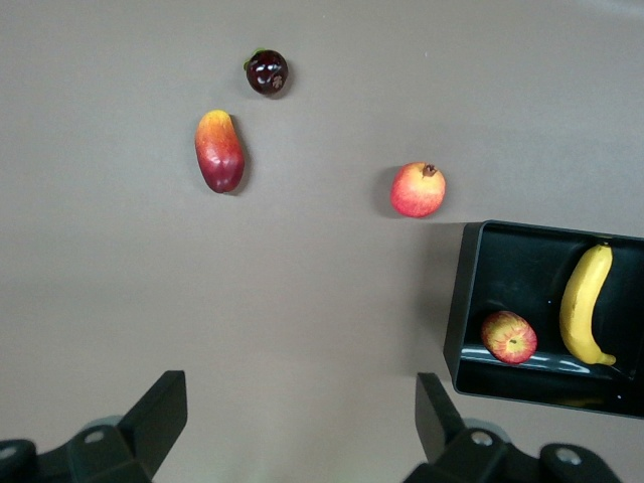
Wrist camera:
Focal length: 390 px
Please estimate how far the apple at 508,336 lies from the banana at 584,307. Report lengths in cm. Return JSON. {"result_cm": 12.3}
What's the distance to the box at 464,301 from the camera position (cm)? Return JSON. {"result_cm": 55.0}
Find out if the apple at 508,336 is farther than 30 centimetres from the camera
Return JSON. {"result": true}
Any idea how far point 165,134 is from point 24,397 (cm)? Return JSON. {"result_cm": 53.9}
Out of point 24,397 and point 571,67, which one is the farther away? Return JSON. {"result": "point 24,397"}
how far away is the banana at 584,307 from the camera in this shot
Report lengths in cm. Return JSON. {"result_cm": 56.5}
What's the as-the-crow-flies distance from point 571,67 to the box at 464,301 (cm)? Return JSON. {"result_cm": 37.7}
